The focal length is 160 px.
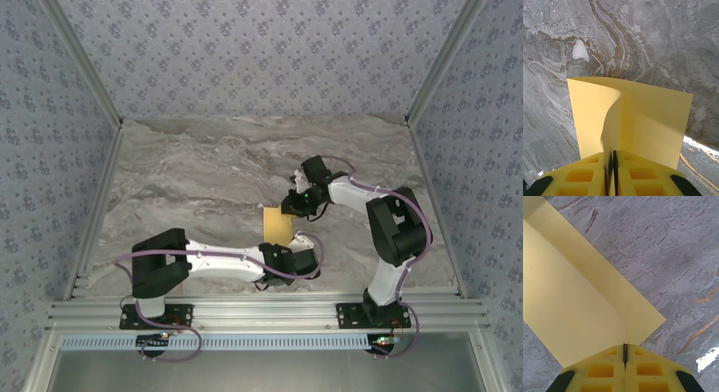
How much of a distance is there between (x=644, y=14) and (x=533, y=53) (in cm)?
14.7

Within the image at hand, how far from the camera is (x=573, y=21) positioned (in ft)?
0.44

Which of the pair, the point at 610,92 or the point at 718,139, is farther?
the point at 610,92

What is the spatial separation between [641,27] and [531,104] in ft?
0.65

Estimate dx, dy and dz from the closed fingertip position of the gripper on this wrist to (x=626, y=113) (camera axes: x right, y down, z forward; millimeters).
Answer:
(10, -24, 26)

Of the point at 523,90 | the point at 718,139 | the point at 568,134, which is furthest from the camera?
the point at 523,90

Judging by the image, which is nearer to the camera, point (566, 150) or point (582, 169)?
point (582, 169)

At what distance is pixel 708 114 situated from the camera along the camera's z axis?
0.307ft

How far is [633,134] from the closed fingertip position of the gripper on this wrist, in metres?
0.03

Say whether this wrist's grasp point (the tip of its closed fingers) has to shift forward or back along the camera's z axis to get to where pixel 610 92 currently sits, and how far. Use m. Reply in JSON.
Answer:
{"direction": "forward", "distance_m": 0.027}

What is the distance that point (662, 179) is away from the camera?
2.41 inches

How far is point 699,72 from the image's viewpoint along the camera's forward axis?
0.09m

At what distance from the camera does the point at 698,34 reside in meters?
0.09

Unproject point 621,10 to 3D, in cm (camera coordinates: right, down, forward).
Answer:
(0.0, -5.8, 10.6)

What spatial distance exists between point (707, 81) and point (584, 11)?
10.2cm

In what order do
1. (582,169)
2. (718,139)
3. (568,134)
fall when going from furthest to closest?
(568,134) > (718,139) > (582,169)

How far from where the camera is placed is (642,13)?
0.10m

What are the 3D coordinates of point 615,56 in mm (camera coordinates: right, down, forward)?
(-5, -31, 119)

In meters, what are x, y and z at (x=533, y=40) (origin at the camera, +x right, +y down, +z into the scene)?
(-0.100, -0.066, 0.176)

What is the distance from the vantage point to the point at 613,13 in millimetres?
110

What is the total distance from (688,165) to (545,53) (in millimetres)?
169

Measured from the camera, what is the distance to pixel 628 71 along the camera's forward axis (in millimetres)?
116

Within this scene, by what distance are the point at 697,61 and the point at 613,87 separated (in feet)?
0.18

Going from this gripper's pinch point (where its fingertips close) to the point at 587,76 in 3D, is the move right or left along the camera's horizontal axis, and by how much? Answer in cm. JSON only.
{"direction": "left", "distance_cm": 2.4}

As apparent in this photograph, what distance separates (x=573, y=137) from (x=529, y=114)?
0.11 m

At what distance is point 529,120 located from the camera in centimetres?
24.4

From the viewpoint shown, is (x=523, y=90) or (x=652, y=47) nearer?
(x=652, y=47)
